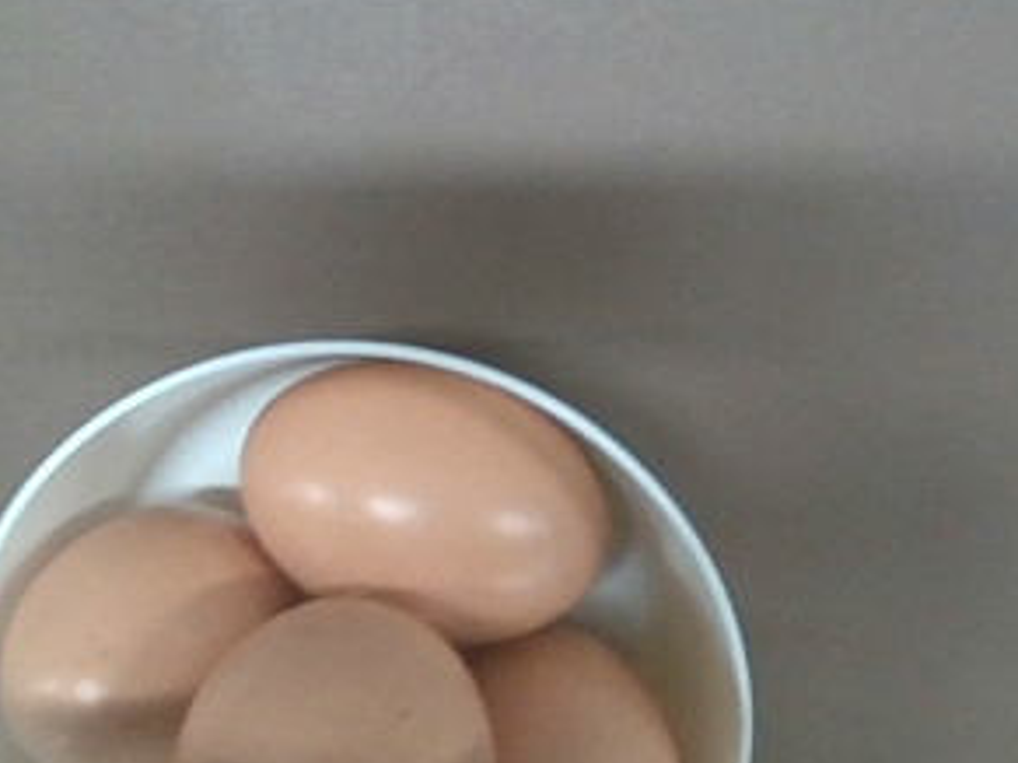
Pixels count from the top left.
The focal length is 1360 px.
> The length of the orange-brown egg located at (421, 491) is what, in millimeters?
It's 57 millimeters long.
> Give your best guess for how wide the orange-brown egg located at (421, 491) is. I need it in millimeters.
Approximately 35 millimeters.
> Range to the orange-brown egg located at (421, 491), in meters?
Roughly 0.198 meters.
